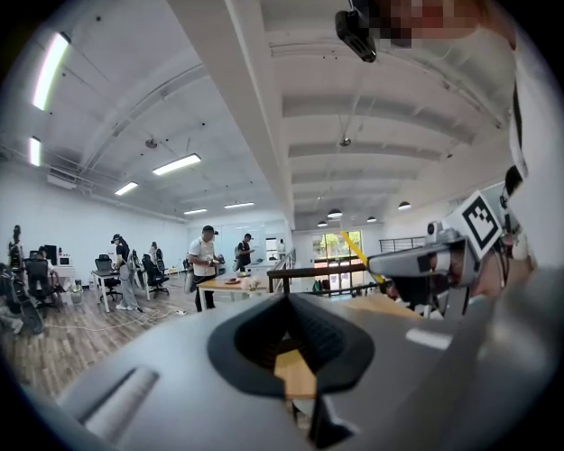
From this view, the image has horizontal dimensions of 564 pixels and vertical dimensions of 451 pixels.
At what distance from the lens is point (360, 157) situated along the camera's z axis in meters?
3.74

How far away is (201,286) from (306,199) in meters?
5.17

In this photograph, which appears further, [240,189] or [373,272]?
[240,189]

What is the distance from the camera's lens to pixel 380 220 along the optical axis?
6.21m

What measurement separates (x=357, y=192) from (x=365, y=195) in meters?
0.42

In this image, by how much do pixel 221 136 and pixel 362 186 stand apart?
5.73 m

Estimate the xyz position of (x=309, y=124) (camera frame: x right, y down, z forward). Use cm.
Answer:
(61.5, -224.2, 259.9)

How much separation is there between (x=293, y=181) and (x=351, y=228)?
3712 millimetres

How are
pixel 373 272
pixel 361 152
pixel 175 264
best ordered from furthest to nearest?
pixel 175 264, pixel 361 152, pixel 373 272

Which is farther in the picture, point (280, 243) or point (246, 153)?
point (280, 243)

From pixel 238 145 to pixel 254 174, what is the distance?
1.46 metres

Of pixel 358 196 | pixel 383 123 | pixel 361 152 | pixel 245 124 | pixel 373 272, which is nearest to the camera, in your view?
pixel 373 272

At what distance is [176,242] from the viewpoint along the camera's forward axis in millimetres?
5037

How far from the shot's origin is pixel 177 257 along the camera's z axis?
497.9 centimetres

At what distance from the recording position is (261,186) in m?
5.32

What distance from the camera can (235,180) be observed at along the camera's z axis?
466.7cm

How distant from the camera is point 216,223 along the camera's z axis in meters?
5.86

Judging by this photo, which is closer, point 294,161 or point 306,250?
point 294,161

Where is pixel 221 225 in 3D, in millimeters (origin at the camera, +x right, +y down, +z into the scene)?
(-2711, 19, 5831)

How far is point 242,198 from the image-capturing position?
5910 mm

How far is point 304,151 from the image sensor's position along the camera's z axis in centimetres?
339.9

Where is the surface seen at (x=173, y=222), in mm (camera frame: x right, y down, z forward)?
(-4681, -140, 5018)

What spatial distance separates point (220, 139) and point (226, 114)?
0.73 m
